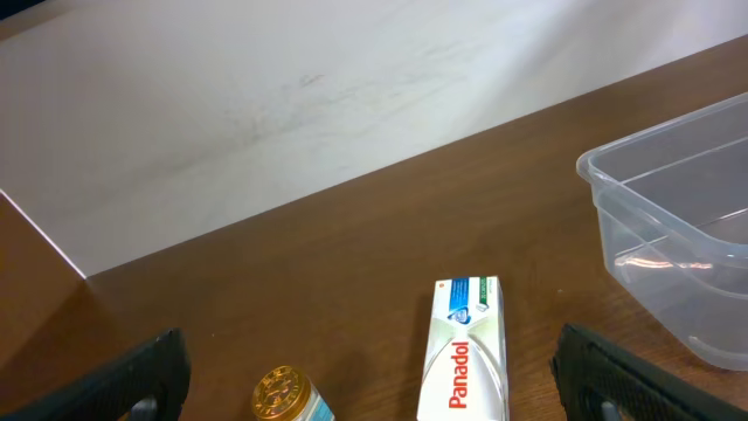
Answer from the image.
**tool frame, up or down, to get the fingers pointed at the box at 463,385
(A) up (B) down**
B

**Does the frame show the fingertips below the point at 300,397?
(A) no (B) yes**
A

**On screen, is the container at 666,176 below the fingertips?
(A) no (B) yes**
A

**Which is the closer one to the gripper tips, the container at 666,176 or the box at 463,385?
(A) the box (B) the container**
A

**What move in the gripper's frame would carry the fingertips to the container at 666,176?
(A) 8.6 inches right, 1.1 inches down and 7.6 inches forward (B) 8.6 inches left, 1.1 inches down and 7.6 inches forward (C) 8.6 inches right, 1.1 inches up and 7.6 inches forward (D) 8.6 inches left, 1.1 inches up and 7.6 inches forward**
A

